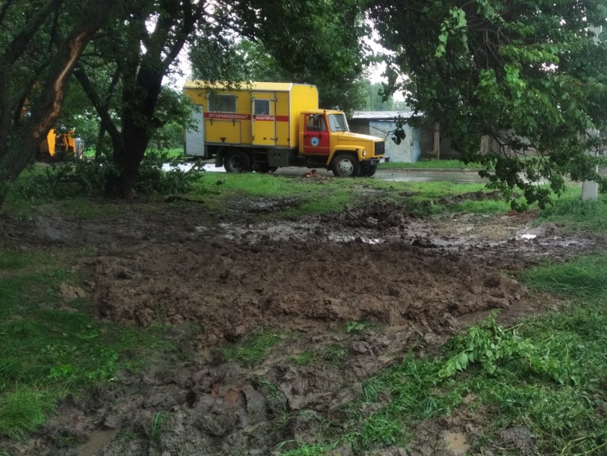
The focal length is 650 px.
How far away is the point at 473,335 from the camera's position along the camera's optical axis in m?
5.28

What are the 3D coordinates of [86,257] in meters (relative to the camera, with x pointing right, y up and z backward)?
(-2.88, -0.39, -8.66)

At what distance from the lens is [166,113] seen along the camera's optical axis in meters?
15.0

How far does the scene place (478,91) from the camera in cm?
690

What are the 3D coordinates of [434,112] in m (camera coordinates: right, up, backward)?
(1.71, 1.51, -8.55)

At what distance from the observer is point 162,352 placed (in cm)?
588

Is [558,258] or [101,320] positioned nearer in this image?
[101,320]

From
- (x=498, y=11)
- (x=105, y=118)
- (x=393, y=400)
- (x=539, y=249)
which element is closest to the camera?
(x=393, y=400)

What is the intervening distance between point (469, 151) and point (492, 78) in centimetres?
138

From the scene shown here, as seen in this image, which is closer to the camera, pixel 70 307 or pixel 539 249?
pixel 70 307

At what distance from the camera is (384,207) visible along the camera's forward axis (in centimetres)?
1434

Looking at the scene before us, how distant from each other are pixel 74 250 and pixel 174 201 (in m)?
5.71

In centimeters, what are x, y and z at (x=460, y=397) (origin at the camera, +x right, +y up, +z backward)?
(109, -118, -455)

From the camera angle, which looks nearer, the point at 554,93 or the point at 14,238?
the point at 554,93

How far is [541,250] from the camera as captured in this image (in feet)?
30.8

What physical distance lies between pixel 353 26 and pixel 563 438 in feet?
21.0

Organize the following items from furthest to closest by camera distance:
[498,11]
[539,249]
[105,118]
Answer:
1. [105,118]
2. [539,249]
3. [498,11]

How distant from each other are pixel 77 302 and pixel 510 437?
4.60 meters

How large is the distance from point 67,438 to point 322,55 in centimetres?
856

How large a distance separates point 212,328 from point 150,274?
6.01 feet

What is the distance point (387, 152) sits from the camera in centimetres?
3066

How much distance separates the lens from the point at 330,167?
2367 centimetres

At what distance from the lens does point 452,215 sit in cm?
1377
